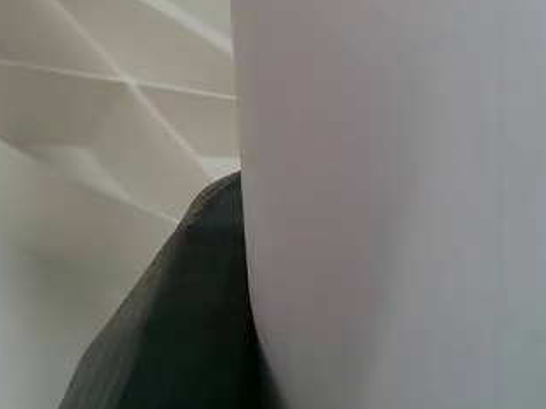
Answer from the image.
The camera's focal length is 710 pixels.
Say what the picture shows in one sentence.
The picture is a blurry close-up of a large pale surface beside a dark, tapering shape, with a beige background crossed by light lines.
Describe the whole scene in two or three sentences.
A smooth, pale greyish-white surface with a curved edge fills the right side of the view, very close to the camera. A dark, tapering shape rises beside it from the bottom. Behind them on the left is a beige surface crossed by lighter lines.
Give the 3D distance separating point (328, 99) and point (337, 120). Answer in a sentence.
Measured in 3D, the distance from point (328, 99) to point (337, 120) is 2 mm.
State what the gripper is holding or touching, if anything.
It isn't clear from this view.
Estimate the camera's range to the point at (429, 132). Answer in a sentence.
Looking through the camera, the point at (429, 132) is about 53 mm away.
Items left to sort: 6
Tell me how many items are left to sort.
6 items
